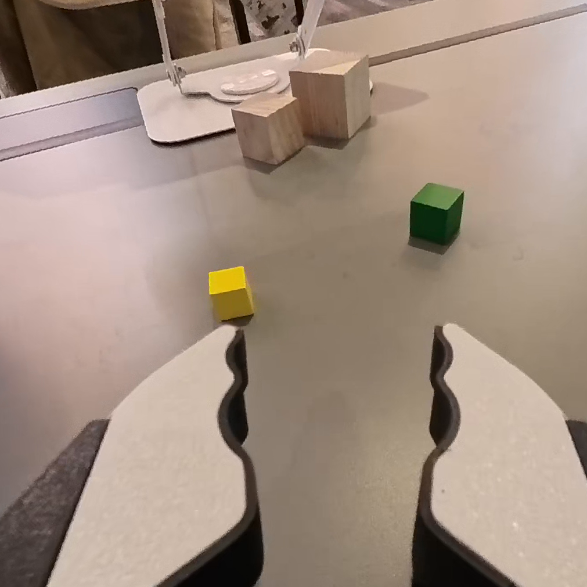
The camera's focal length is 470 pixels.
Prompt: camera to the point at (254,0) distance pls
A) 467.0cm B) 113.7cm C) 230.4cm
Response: C) 230.4cm

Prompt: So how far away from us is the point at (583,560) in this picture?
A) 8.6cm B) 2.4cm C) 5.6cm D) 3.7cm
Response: C) 5.6cm

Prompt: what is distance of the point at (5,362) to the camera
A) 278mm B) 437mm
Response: A) 278mm

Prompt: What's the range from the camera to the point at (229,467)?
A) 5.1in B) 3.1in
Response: B) 3.1in

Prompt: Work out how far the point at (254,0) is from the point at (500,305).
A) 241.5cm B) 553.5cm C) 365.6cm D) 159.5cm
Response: A) 241.5cm

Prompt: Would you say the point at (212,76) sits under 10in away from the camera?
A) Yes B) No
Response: B) No

